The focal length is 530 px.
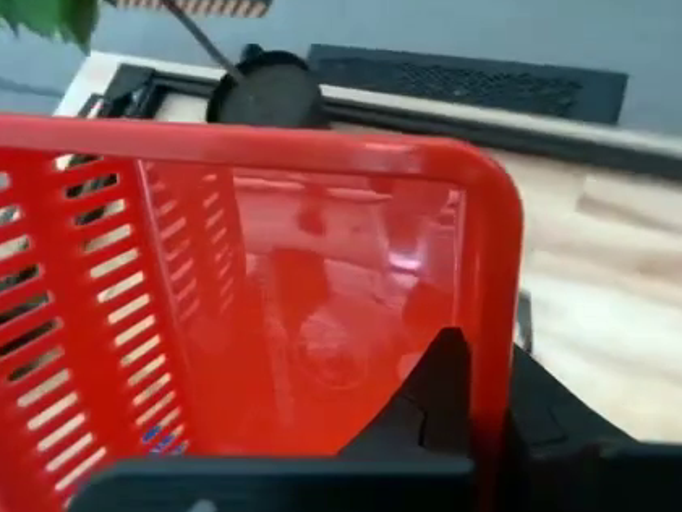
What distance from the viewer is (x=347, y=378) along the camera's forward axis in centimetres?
16.7

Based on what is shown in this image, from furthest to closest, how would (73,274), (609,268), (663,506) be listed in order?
(609,268) > (73,274) > (663,506)

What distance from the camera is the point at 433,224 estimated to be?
149mm

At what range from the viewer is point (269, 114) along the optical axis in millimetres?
556

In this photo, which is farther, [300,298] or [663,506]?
[300,298]

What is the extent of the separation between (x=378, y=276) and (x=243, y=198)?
0.147 ft

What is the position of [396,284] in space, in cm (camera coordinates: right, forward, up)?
(1.7, 15.6, -0.8)

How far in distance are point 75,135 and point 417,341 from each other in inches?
4.30

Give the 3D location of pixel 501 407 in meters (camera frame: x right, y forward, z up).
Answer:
(0.022, 0.068, -0.020)

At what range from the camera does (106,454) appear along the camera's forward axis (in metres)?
0.161

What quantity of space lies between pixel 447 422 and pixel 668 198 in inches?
18.76

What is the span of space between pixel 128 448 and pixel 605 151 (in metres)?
0.464

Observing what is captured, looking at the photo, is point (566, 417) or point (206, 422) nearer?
point (566, 417)

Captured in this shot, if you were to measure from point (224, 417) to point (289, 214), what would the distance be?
0.233ft

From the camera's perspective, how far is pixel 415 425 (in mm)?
64

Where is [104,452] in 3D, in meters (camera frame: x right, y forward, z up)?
(-0.068, 0.161, -0.057)

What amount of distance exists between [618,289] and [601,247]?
4.2 cm

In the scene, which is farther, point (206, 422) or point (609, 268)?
point (609, 268)

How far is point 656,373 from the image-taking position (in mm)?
399

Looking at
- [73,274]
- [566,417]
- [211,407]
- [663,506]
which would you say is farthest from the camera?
[211,407]

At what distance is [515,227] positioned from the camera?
60mm

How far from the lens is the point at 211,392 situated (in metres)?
0.172

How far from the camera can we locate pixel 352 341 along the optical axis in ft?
0.535
